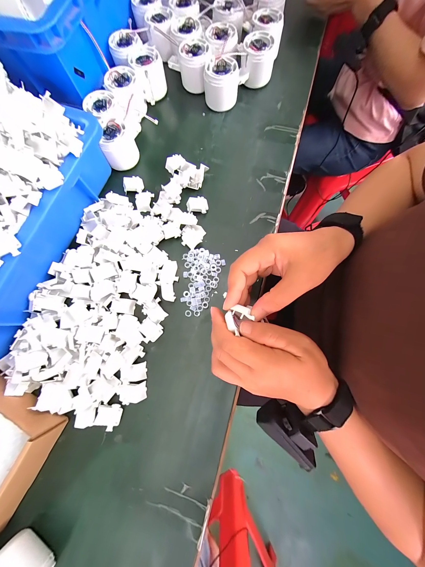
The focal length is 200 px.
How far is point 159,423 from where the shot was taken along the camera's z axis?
0.251m

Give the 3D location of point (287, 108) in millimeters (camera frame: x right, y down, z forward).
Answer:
(138, -323, 361)

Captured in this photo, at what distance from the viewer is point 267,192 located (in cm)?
32.5

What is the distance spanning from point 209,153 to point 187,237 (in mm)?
166

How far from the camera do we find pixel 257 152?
0.341m

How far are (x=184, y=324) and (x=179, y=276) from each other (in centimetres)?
7.0

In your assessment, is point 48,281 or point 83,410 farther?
point 48,281

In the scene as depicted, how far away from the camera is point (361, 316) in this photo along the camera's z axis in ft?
0.650

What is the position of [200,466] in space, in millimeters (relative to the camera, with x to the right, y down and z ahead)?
(-15, 221, 237)

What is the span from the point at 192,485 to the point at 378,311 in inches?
11.16

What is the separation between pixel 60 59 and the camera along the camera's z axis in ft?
0.897

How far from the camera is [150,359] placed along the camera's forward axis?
269mm

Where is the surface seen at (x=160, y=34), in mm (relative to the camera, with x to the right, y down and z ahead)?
(-93, -441, 347)

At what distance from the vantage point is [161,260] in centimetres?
29.5

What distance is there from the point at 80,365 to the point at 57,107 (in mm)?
338

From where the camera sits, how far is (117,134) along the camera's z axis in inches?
11.62

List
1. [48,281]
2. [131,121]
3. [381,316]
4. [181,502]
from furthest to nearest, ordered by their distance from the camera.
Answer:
[131,121], [48,281], [181,502], [381,316]

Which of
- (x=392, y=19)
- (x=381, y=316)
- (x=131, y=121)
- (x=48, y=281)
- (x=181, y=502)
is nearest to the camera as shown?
(x=381, y=316)

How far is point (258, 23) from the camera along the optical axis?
0.343m

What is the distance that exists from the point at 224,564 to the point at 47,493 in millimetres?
652

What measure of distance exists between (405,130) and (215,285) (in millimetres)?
690

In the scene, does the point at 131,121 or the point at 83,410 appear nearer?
the point at 83,410

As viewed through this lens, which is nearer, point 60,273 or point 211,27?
point 60,273
